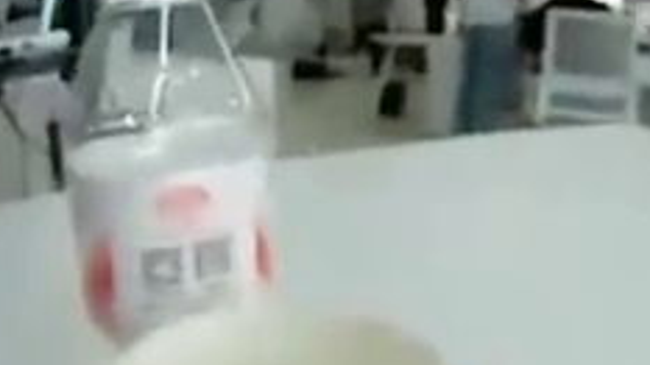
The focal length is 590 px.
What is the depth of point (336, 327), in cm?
13.6
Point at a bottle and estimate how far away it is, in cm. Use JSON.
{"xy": [171, 135], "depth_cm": 14.3}
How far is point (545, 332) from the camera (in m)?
0.27
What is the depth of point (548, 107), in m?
2.46
